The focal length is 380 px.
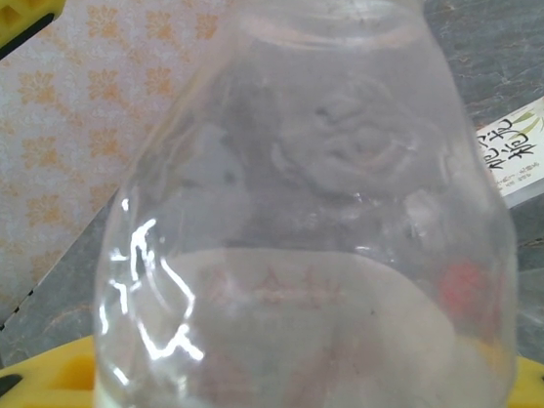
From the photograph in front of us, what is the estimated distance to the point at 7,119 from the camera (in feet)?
1.783

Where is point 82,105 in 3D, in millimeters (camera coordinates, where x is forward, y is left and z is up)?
(602, 300, 156)

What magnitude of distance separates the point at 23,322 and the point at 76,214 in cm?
18.7

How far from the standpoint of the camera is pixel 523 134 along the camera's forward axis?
0.221 metres

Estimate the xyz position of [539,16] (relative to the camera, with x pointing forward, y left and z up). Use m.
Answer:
(0.329, -0.240, 0.168)

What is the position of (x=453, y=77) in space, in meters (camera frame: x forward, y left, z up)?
(0.342, -0.167, 0.116)

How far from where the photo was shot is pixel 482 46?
34.5 cm

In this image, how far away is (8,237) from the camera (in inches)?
22.98

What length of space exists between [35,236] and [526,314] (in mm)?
651

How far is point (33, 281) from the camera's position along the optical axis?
2.043 feet

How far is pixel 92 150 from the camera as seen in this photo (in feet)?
2.066

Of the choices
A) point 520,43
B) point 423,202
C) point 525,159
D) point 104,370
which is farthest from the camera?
point 520,43

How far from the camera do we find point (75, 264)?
0.529 meters

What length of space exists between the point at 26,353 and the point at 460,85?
0.565 m

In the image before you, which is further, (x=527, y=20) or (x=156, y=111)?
(x=156, y=111)

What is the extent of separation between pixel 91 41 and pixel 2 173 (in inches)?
9.35

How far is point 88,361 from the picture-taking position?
0.071 metres

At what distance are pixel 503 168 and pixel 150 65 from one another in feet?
1.961

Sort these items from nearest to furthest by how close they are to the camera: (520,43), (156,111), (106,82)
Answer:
(520,43), (106,82), (156,111)

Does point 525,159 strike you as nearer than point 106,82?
Yes

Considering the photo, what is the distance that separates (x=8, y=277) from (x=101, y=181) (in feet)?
0.658

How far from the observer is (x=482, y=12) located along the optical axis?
370 millimetres

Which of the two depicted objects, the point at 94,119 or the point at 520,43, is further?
the point at 94,119
